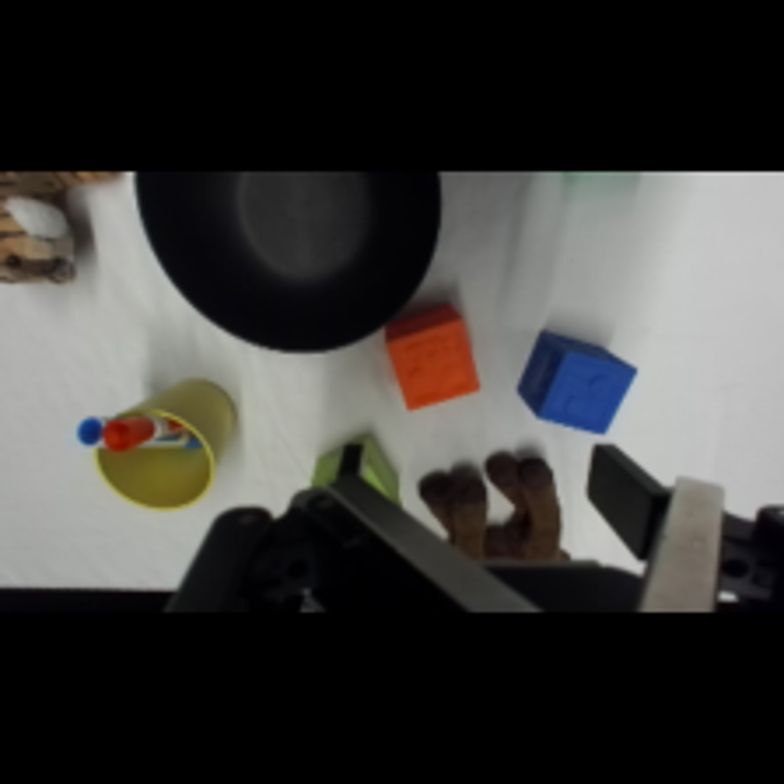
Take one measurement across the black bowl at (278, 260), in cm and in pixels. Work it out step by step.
True size ~ 16.4 cm
Opposite edges: (162, 262), (428, 262)
Size in pixels = 428 - 162 = 266 px
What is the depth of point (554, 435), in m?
0.384
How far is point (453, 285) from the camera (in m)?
0.329
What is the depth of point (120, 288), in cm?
32.2
